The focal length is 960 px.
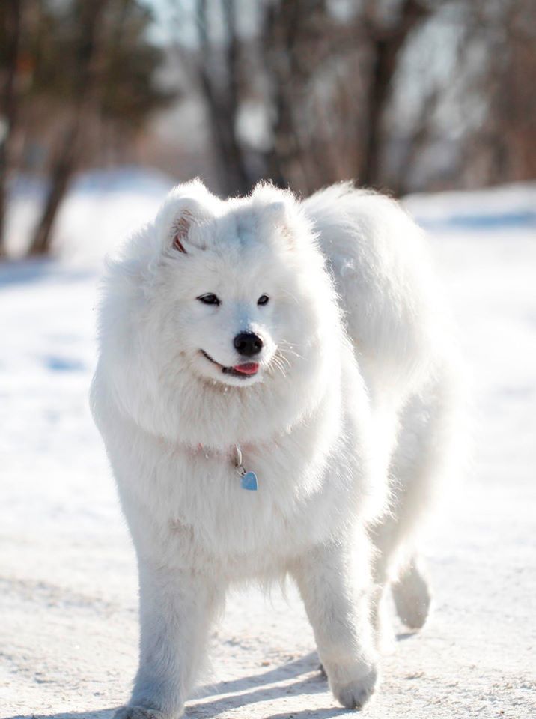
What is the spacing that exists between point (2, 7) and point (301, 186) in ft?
19.0

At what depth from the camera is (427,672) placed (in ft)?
11.8

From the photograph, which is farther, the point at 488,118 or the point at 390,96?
the point at 488,118

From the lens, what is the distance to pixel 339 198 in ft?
13.2

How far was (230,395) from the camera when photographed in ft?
10.0

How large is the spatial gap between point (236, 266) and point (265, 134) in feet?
47.6

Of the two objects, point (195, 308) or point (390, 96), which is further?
point (390, 96)

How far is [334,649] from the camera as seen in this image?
3.23 m

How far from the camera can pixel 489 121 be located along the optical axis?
2773 cm

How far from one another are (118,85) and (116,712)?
25318 millimetres

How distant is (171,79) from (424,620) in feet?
103

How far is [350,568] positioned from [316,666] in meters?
0.70

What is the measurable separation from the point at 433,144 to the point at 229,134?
10.2 meters

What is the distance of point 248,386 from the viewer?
10.0 ft

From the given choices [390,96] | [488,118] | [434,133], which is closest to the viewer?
[390,96]

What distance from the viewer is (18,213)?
23.6m

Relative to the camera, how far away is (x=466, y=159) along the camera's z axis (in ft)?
99.0

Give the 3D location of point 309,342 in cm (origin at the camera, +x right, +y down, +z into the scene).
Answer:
(13, -5, 308)

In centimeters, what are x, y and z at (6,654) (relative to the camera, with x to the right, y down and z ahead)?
(-101, 114, 369)

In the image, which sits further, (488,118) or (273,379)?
(488,118)

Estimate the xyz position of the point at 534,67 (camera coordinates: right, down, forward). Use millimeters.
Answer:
(7402, -8108, 26562)

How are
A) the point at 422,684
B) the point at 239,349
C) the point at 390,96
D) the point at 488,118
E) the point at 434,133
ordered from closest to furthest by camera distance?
the point at 239,349, the point at 422,684, the point at 390,96, the point at 434,133, the point at 488,118

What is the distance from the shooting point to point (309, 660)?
3842 millimetres
